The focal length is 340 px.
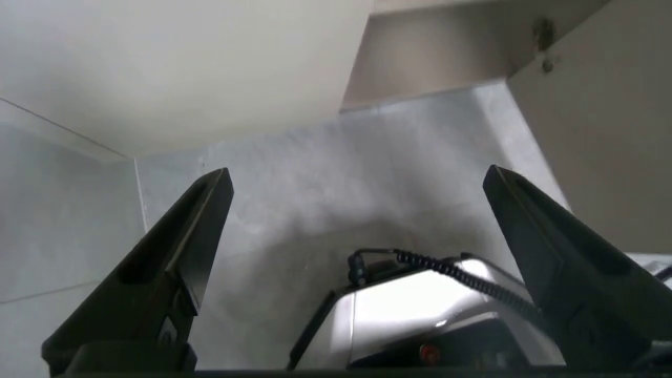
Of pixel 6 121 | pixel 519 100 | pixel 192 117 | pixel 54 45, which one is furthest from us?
pixel 519 100

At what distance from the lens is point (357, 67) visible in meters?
0.64

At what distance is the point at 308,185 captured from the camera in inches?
29.44

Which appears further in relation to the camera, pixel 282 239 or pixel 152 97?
pixel 282 239

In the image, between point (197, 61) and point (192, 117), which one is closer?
point (197, 61)

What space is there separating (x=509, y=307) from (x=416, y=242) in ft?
0.88

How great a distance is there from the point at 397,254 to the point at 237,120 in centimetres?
33.7

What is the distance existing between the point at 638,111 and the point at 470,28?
0.34m

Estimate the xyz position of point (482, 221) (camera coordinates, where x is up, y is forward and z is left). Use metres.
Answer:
(-0.065, 0.788, -0.344)

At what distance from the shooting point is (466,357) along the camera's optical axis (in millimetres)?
510

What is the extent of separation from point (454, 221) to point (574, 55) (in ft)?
1.29

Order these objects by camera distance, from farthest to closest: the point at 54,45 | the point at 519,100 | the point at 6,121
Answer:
the point at 519,100 > the point at 6,121 > the point at 54,45

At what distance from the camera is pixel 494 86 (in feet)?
2.72

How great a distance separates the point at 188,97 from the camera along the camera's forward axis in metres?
0.44

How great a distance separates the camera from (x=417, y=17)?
2.185 ft

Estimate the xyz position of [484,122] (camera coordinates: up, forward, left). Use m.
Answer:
(0.171, 0.815, -0.361)

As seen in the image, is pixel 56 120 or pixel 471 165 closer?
pixel 56 120

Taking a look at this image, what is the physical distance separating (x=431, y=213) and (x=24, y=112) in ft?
2.32

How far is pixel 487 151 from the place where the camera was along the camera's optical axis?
31.81 inches

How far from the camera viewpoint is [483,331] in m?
0.52

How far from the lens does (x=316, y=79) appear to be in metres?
0.48

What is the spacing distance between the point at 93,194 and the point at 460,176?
0.73 metres

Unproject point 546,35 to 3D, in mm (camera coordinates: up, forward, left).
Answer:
(270, 572, -362)
